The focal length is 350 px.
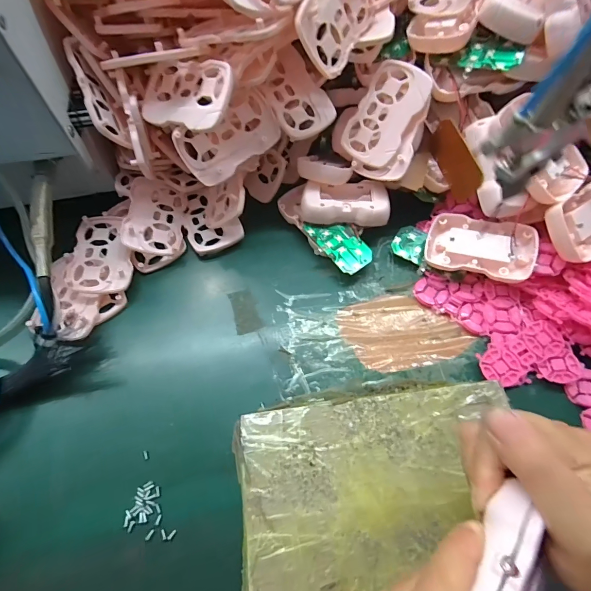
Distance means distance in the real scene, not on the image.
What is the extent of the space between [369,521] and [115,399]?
21.8 cm

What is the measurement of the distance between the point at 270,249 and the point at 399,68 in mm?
200

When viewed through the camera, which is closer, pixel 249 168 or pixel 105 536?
pixel 105 536

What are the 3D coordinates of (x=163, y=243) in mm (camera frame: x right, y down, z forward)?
(-133, -52, 355)

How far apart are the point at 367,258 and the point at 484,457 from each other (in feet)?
0.671

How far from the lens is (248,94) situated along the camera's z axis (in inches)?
12.02

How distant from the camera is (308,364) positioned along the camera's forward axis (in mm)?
308

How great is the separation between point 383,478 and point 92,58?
0.400 meters

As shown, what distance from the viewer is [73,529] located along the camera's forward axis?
9.73 inches

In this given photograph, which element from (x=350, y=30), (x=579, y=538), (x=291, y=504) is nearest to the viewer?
(x=579, y=538)

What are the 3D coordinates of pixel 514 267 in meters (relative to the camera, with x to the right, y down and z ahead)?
(0.197, -0.025, 0.319)

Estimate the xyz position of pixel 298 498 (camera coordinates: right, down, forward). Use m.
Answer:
(0.002, 0.137, 0.240)

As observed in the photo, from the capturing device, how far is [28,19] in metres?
0.259

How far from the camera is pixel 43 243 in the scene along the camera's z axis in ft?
0.952

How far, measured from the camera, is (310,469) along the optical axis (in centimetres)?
24.8

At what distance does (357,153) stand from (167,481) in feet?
1.070

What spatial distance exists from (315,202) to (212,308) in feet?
0.467

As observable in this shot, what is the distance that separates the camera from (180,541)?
0.806 ft

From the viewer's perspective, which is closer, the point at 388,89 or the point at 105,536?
the point at 105,536

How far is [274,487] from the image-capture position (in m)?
0.242

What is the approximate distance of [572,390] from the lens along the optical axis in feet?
0.969

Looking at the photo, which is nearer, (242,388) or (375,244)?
(242,388)

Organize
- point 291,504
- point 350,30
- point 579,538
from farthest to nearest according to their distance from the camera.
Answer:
point 350,30
point 291,504
point 579,538
